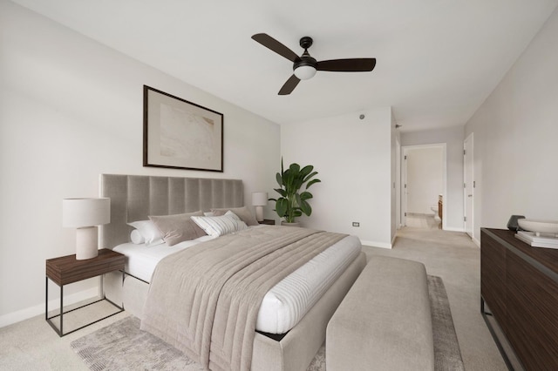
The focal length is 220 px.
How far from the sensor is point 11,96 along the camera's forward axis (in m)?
1.85

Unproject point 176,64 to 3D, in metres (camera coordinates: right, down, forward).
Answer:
(-1.26, -1.48, 2.74)

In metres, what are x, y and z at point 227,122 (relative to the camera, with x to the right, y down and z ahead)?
(-0.89, -1.10, 3.88)

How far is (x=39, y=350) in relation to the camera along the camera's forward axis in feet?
5.13

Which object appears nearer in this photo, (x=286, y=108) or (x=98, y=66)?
(x=98, y=66)

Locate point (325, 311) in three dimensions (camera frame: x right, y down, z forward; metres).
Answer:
(0.31, 0.85, 1.50)

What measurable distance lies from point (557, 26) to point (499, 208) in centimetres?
218

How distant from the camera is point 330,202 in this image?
15.8ft

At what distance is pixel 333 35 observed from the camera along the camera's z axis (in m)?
2.16

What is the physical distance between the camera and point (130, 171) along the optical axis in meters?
2.60

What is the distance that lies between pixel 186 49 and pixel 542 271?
128 inches

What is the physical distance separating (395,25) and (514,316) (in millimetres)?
2371

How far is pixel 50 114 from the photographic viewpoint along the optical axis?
80.3 inches

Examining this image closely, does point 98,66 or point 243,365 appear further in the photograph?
point 98,66

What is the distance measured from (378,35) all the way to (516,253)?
2.10m

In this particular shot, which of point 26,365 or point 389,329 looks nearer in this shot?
point 389,329

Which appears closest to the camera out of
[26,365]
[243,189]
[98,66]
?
[26,365]

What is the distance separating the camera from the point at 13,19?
6.08 feet

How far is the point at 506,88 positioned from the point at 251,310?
401 centimetres

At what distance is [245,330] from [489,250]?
2015 millimetres

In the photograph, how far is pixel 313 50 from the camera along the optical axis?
241 cm

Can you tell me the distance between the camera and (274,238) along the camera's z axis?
2.40 meters

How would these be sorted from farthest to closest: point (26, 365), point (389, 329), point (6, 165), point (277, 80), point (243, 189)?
point (243, 189)
point (277, 80)
point (6, 165)
point (26, 365)
point (389, 329)
